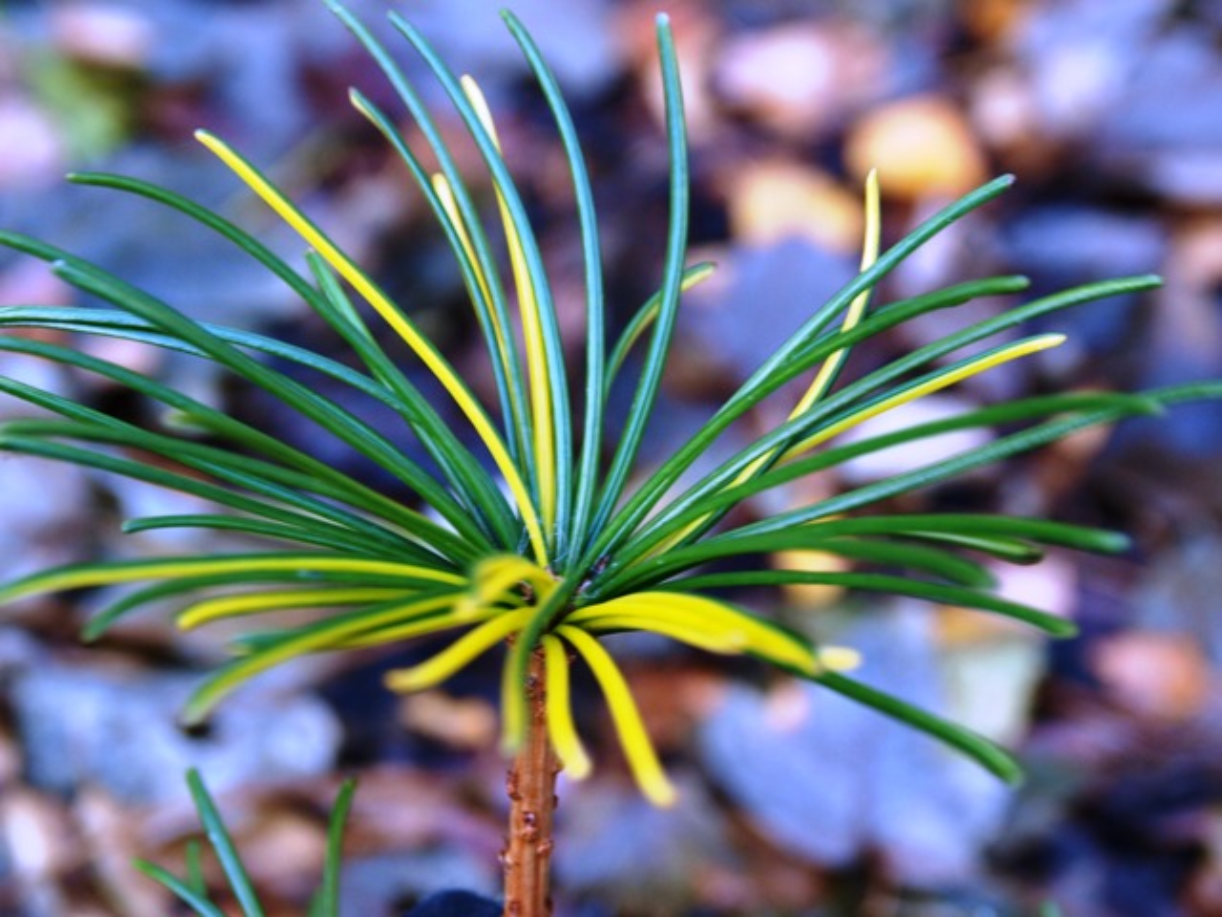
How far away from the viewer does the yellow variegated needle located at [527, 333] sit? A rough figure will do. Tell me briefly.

The z-distance from the camera to the yellow variegated needle located at [527, 333] is 15 in.

